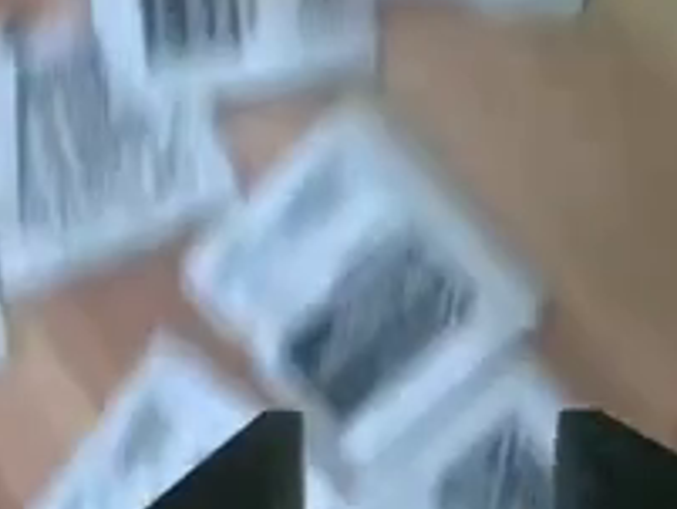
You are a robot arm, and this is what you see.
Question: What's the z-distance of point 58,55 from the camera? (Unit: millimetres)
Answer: Around 227 millimetres.

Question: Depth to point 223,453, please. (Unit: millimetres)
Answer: Around 94 millimetres.

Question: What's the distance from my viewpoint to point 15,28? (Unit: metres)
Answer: 0.230 metres, roughly.

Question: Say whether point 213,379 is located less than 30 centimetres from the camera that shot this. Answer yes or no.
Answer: yes

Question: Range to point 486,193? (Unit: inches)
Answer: Close to 8.2 inches.

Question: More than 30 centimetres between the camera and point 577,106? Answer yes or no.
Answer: no

